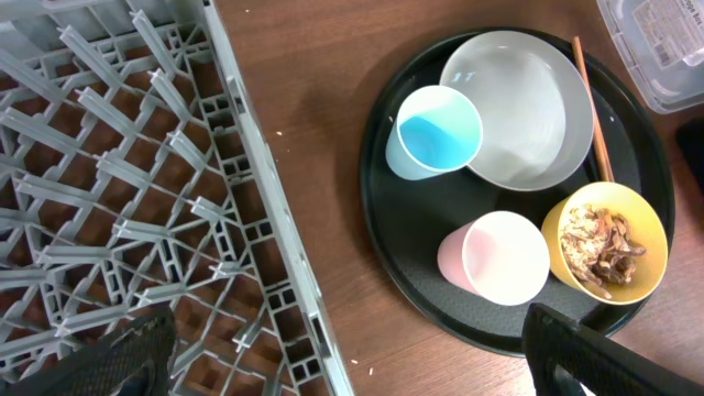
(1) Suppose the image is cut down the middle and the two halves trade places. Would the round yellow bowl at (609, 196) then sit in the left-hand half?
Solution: Yes
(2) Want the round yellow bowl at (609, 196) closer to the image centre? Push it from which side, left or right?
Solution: Right
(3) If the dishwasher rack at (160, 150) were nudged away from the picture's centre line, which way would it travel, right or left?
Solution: Left
